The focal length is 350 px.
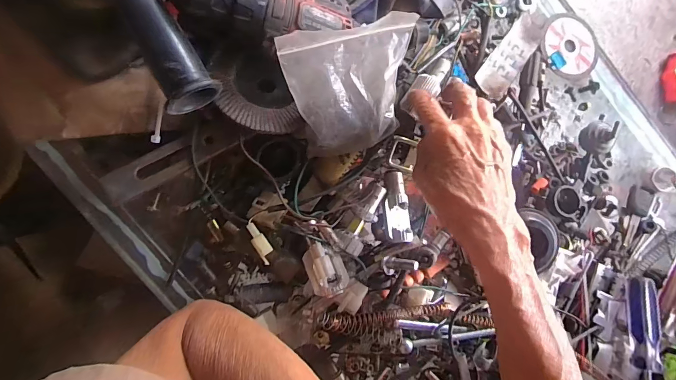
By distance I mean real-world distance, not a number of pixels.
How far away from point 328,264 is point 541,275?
0.228 meters

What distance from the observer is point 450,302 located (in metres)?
0.365

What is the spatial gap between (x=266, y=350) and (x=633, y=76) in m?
2.097

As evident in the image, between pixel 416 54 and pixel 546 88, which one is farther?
pixel 546 88

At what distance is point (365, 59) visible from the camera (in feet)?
0.864

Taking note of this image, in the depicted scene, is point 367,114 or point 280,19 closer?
point 280,19

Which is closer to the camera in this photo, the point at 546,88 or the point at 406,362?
the point at 406,362

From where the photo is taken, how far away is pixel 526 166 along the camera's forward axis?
381 millimetres

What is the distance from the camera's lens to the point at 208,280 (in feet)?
1.097

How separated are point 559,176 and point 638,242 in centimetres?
13.1

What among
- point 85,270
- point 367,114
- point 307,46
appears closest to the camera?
point 307,46

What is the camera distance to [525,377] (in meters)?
0.281

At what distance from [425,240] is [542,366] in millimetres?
144

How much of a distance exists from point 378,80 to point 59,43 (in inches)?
10.94

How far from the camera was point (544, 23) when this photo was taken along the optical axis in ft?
1.312

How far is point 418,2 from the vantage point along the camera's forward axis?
360mm

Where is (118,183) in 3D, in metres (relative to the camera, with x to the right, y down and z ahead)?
(-0.188, -0.006, 0.302)

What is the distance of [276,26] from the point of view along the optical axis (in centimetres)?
26.3

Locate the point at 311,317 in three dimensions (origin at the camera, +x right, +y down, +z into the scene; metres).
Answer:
(-0.026, 0.124, 0.344)

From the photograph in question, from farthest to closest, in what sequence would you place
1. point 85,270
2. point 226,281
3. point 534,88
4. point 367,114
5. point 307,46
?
point 85,270
point 534,88
point 226,281
point 367,114
point 307,46

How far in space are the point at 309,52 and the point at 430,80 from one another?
6.18 inches

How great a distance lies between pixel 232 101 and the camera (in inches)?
11.42

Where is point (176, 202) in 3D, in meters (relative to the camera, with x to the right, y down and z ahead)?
(-0.155, 0.012, 0.339)
